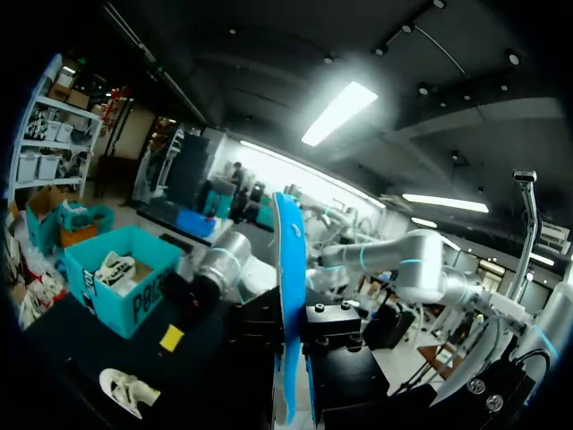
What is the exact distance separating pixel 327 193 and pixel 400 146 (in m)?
2.331

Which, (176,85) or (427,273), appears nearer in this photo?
(427,273)

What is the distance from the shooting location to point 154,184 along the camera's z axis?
3097mm

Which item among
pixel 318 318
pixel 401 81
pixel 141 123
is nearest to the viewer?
pixel 318 318

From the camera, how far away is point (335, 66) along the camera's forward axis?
1.681 meters

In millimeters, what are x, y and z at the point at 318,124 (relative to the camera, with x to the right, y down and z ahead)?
(364, -1300, 2325)

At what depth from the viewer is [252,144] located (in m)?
4.387

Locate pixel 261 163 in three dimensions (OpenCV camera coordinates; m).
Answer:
(-0.727, -1.389, 4.491)

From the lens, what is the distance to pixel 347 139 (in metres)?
3.333

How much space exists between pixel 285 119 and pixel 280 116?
144mm

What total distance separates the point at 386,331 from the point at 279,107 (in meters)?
4.044

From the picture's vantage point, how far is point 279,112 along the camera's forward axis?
3461 mm

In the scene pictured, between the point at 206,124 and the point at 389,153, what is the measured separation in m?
4.319

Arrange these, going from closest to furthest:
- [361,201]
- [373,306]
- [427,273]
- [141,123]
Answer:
[427,273]
[373,306]
[141,123]
[361,201]

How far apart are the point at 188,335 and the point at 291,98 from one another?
11.344 ft

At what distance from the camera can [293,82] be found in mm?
2365

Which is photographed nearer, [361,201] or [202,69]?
[202,69]

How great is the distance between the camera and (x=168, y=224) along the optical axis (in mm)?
1392

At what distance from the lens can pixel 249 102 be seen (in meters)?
3.454

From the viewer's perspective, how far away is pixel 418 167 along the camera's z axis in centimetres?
301.3

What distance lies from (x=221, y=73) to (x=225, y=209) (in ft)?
8.976

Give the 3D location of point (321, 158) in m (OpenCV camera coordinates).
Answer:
(0.760, -1.542, 4.523)

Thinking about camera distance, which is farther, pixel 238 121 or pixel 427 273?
pixel 238 121
